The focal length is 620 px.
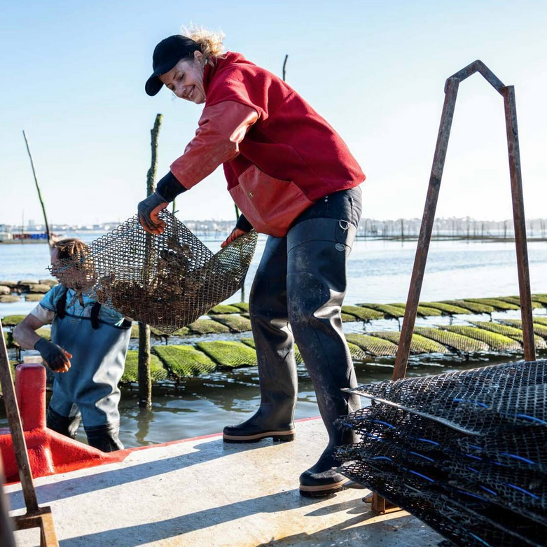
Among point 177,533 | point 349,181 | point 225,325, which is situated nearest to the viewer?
point 177,533

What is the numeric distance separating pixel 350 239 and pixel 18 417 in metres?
1.47

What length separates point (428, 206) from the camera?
2.43 metres

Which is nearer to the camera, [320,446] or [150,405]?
[320,446]

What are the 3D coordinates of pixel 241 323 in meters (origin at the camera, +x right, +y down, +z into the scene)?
(-0.66, 1.03, 12.82)

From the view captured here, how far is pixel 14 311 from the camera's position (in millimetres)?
20634

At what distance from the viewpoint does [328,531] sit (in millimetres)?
2151

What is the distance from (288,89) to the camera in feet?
8.83

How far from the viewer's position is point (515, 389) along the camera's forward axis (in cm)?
177

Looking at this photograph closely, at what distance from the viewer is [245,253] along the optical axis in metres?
3.39

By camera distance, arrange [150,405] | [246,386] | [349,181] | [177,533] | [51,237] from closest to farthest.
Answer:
[177,533] → [349,181] → [51,237] → [150,405] → [246,386]

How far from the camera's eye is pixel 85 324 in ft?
13.6

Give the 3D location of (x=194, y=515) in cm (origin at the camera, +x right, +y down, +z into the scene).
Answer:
(-30, 90, 231)

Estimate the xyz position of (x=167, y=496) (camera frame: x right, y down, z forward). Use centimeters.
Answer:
(-43, 90, 248)

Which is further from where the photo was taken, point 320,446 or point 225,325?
point 225,325

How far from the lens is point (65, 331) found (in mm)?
4147

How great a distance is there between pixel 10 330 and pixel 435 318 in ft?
34.9

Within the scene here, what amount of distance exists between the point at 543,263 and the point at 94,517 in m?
49.6

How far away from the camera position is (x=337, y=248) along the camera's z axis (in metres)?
2.57

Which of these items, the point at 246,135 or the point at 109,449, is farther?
the point at 109,449

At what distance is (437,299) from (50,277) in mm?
24799

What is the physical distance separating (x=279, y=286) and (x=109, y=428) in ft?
5.90

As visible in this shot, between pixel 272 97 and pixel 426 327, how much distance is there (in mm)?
9423
